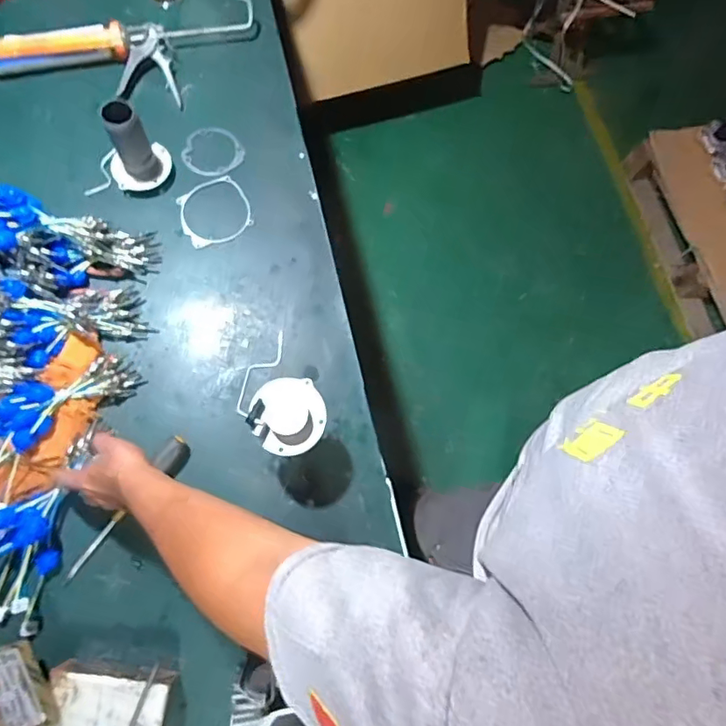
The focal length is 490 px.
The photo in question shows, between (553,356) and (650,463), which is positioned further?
(553,356)

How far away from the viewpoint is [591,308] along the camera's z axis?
1.625 metres

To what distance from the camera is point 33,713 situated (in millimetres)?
507

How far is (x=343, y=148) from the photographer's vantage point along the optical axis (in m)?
1.699

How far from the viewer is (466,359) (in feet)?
5.158

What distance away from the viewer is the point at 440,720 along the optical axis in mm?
146

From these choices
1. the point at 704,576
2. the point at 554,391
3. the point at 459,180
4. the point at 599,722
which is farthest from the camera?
the point at 459,180

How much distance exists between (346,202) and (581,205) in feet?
2.766

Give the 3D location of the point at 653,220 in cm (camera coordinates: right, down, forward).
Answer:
(99.1, -49.2, 172.1)

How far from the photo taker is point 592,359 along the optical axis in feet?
5.144

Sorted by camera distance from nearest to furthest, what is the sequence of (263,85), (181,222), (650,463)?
(650,463) → (181,222) → (263,85)

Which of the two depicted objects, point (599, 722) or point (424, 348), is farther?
point (424, 348)

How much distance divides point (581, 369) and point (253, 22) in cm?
128.6

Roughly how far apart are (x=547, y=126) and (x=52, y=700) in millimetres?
2080

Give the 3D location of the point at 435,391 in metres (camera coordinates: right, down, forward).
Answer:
(0.222, 0.084, 1.531)

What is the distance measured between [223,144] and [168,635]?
0.769 meters

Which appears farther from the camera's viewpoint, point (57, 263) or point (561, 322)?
point (561, 322)

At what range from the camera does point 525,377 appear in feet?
5.127

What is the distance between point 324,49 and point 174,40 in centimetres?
69.3

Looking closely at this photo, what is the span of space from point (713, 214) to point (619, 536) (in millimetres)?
1808

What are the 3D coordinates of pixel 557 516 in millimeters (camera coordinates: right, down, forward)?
(89, 70, 231)

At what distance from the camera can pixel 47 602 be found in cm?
61.6

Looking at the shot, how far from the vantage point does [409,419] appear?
1.486 meters
